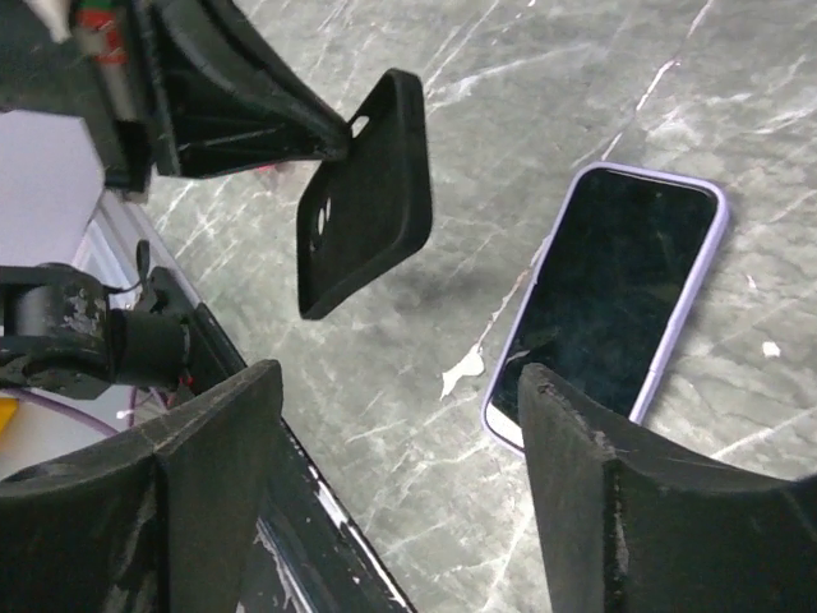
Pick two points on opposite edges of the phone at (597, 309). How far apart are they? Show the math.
True size ~ 7.4 cm
Endpoints: (533, 282), (674, 342)
Size in pixels = sqrt((674 - 533)**2 + (342 - 282)**2) = 153 px
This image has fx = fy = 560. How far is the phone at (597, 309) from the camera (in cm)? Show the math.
Distance = focal length * true size / size in pixels = 560 * 7.4 / 153 = 27.1 cm
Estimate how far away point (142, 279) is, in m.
0.533
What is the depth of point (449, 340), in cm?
32.8
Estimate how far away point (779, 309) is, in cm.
23.0
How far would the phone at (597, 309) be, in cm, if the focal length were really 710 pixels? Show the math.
Distance = focal length * true size / size in pixels = 710 * 7.4 / 153 = 34.3 cm
